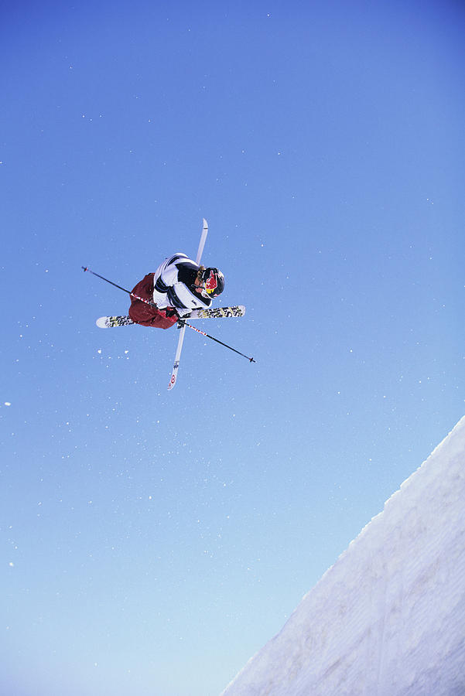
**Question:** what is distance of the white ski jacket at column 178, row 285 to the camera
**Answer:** 441.2 cm.

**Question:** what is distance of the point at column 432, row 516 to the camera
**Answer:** 140.0 cm.

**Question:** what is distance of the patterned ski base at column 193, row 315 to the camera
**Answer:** 489.4 cm.

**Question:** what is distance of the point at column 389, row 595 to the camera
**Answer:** 139.2 cm.

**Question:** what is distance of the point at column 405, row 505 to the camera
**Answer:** 144.4 cm.

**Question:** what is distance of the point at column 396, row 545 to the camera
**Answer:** 141.8 cm.

